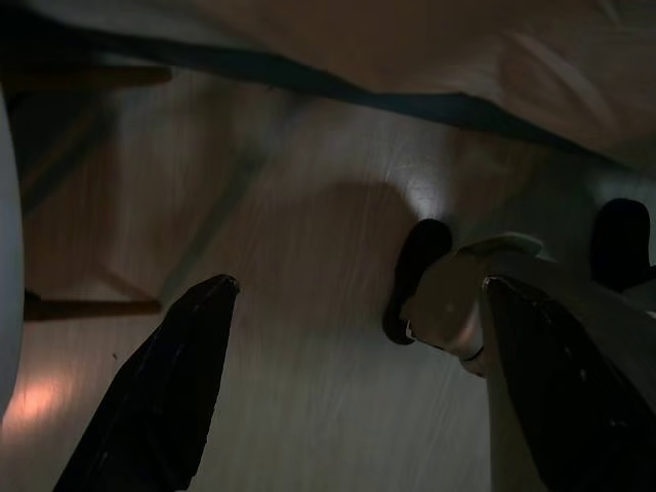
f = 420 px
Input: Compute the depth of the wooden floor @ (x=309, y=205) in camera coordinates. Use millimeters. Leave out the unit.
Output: 598
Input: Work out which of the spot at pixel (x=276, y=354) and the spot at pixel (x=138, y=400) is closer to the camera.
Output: spot at pixel (x=138, y=400)
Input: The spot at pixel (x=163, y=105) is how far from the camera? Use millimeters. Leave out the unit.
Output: 585
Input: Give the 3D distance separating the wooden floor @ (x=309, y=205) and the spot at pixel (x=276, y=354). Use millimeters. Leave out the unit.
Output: 229
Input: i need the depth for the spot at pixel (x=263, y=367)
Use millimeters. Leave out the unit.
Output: 632
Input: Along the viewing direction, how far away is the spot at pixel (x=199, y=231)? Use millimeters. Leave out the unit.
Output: 603
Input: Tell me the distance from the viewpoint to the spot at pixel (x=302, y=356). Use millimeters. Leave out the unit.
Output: 629
